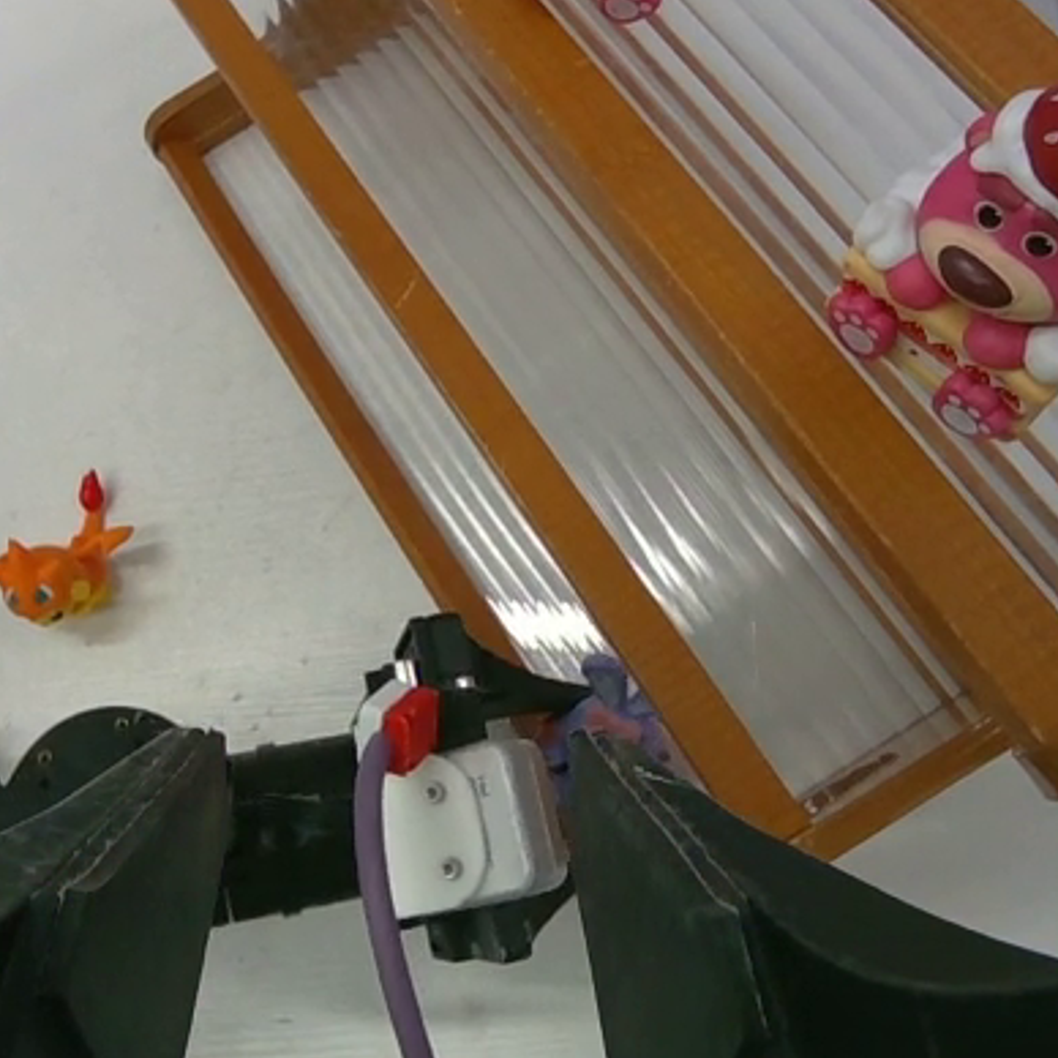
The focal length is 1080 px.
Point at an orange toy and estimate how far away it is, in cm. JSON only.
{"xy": [53, 584], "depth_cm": 50.5}
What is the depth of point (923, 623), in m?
0.213
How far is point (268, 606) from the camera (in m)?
0.542
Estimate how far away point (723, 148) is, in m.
0.248
